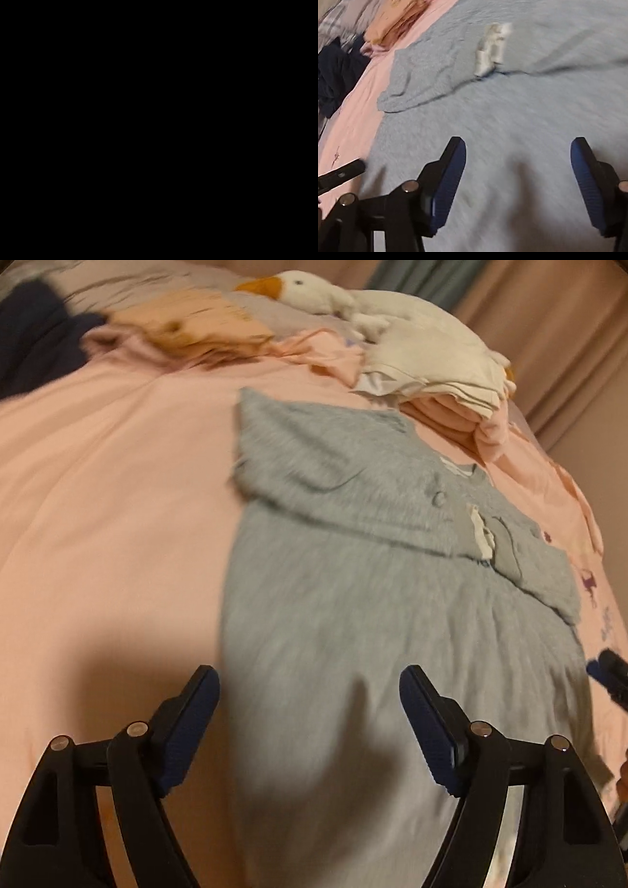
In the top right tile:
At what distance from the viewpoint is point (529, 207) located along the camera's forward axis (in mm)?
150

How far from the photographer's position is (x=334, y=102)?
2.116 feet

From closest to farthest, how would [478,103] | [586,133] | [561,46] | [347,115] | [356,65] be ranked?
[586,133] < [561,46] < [478,103] < [347,115] < [356,65]

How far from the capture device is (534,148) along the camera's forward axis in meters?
0.168

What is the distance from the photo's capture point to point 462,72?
10.57 inches

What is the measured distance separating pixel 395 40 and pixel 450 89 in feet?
1.144

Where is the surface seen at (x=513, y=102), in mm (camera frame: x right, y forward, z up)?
(37, 204, 21)

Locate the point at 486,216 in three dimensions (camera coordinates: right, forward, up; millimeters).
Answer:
(7, 166, -70)

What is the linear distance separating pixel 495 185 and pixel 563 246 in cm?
7.1

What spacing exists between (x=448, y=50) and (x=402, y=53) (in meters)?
0.162

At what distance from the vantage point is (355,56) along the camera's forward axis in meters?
0.607

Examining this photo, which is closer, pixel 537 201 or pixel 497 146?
pixel 537 201

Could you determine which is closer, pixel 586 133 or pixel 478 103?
pixel 586 133

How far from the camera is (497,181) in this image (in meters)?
0.175

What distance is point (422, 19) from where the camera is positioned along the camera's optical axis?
19.77 inches

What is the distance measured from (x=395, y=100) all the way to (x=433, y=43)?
0.383 feet

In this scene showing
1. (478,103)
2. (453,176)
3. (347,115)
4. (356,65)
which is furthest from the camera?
(356,65)

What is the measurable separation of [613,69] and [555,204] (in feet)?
0.365

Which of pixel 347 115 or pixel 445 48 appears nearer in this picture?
pixel 445 48

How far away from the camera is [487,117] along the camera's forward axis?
216 millimetres

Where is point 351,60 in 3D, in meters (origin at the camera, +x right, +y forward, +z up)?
(-0.369, 0.587, 0.170)

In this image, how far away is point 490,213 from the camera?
16.5 centimetres

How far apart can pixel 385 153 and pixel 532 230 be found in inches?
9.53
